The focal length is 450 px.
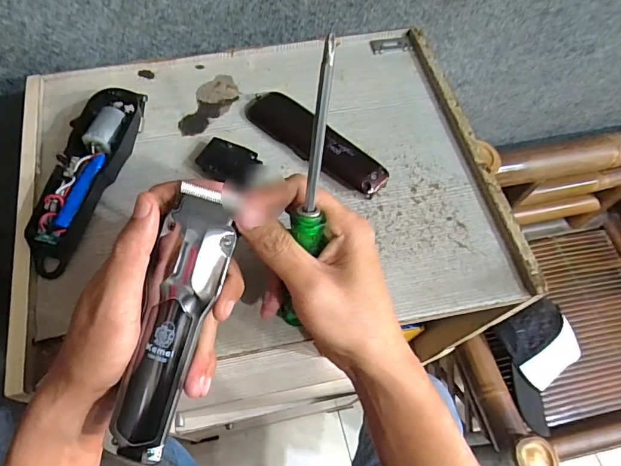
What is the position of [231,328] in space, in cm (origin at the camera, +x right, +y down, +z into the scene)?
(-6.0, 7.2, 33.1)

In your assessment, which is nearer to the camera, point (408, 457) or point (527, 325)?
point (408, 457)

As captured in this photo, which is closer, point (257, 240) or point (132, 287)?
point (132, 287)

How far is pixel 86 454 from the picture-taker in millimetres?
280

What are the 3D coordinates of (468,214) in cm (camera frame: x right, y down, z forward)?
(13.2, -1.6, 39.1)

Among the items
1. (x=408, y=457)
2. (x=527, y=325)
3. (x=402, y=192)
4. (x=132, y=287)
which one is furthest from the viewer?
(x=527, y=325)

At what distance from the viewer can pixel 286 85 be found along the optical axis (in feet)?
1.439

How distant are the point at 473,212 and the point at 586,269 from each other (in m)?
0.823

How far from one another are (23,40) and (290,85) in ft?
0.879

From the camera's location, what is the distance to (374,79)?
45.4 cm

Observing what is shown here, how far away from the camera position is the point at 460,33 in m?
0.570

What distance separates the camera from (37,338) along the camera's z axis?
313mm

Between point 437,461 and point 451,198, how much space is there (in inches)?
8.17

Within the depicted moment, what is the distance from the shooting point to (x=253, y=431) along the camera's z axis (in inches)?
44.18

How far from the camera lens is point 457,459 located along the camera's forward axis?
0.979ft

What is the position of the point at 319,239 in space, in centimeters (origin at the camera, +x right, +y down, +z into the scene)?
(0.5, 0.4, 28.8)

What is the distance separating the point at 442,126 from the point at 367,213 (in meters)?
0.121

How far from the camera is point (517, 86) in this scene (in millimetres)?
693

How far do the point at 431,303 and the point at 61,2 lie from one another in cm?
42.2

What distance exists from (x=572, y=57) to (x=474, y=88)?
0.136 metres

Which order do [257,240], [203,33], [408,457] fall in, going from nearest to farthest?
[257,240] → [408,457] → [203,33]

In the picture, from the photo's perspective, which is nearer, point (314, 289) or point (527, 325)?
point (314, 289)

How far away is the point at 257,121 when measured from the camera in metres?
0.418
